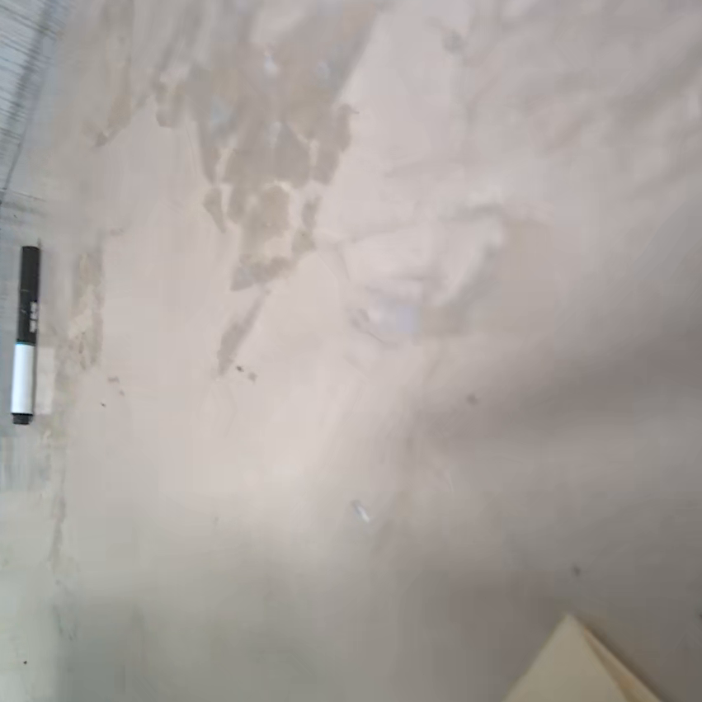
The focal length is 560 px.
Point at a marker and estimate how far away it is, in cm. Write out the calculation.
Position in the image: (23, 371)
Opposite edges: (20, 424), (31, 245)
Apparent size = √((31 − 20)² + (424 − 245)²) = 179 px
Real size ≈ 14.7 cm
Depth = focal length × real size / apparent size = 560 × 14.7 / 179 = 46.0 cm
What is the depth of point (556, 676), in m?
0.103
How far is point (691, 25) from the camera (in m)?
0.090
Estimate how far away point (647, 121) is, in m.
0.095
